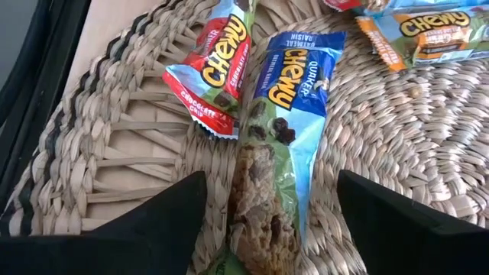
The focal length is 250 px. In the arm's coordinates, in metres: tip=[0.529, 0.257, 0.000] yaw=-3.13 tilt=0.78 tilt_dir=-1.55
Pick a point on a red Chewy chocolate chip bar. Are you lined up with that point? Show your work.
Red Chewy chocolate chip bar: at (218, 69)
Where the gripper would land if lowered vertically: (269, 181)
Error right in the image ≈ -0.021 m
Error up in the image ≈ 0.044 m
Image right, in the arm's axes = (cos(yaw), sin(yaw)) = (cos(-3.13), sin(-3.13)) = (-1.000, -0.012)
Image up, in the arm's axes = (-sin(yaw), cos(yaw)) = (0.012, -1.000)
Move = error right * image right + error up * image up = -0.021 * (-1.000, -0.012) + 0.044 * (0.012, -1.000) = (0.022, -0.044) m
Target = tip + move = (0.529, 0.257) + (0.022, -0.044) = (0.551, 0.213) m
Length of the move = sqrt(0.022^2 + (-0.044)^2) = 0.049 m
Lined up (within 0.02 m)? 0.049 >= 0.02, so no
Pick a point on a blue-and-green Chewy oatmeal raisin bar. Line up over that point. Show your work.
Blue-and-green Chewy oatmeal raisin bar: at (283, 137)
Where the gripper would land if lowered vertically: (269, 181)
Error right in the image ≈ 0.005 m
Error up in the image ≈ 0.012 m
Image right, in the arm's axes = (cos(yaw), sin(yaw)) = (cos(-3.13), sin(-3.13)) = (-1.000, -0.012)
Image up, in the arm's axes = (-sin(yaw), cos(yaw)) = (0.012, -1.000)
Move = error right * image right + error up * image up = 0.005 * (-1.000, -0.012) + 0.012 * (0.012, -1.000) = (-0.005, -0.012) m
Target = tip + move = (0.529, 0.257) + (-0.005, -0.012) = (0.524, 0.245) m
Length of the move = sqrt((-0.005)^2 + (-0.012)^2) = 0.013 m
Lined up to begin with (within 0.02 m)? 0.013 < 0.02, so yes
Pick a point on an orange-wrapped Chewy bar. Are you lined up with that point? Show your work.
Orange-wrapped Chewy bar: at (420, 34)
Where the gripper would land if lowered vertically: (269, 181)
Error right in the image ≈ 0.081 m
Error up in the image ≈ 0.074 m
Image right, in the arm's axes = (cos(yaw), sin(yaw)) = (cos(-3.13), sin(-3.13)) = (-1.000, -0.012)
Image up, in the arm's axes = (-sin(yaw), cos(yaw)) = (0.012, -1.000)
Move = error right * image right + error up * image up = 0.081 * (-1.000, -0.012) + 0.074 * (0.012, -1.000) = (-0.080, -0.075) m
Target = tip + move = (0.529, 0.257) + (-0.080, -0.075) = (0.449, 0.182) m
Length of the move = sqrt((-0.080)^2 + (-0.075)^2) = 0.110 m
Lined up (within 0.02 m)? 0.110 >= 0.02, so no
